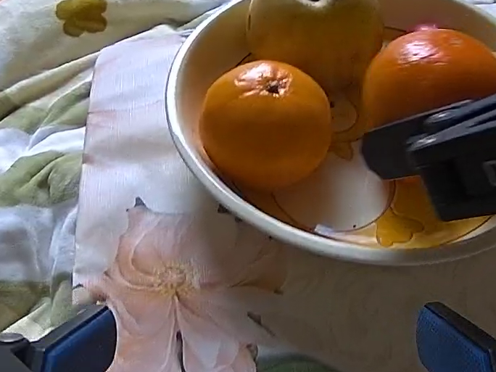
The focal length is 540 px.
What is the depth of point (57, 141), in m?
0.516
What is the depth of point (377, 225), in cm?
23.3
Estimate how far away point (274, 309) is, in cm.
21.6
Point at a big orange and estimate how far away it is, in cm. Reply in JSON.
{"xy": [267, 132], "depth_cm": 21.4}
